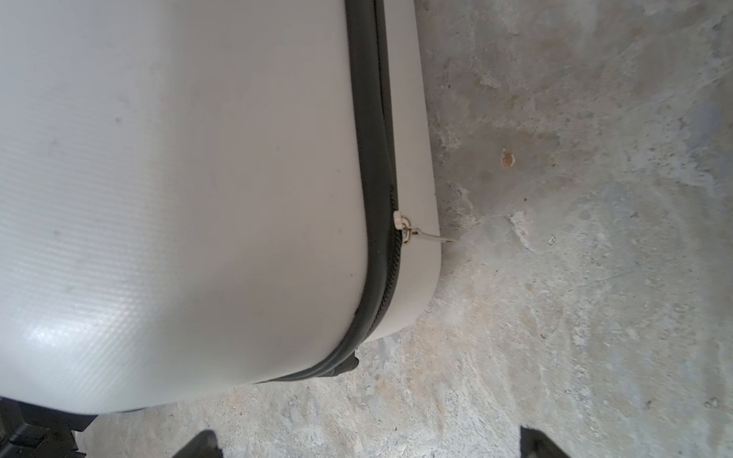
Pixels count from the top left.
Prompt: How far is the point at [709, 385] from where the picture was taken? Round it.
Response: 15 centimetres

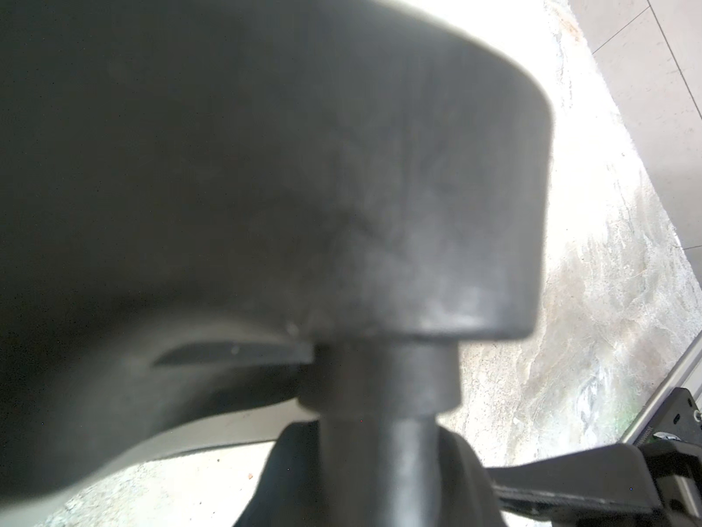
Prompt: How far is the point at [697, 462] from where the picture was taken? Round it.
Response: 10 centimetres

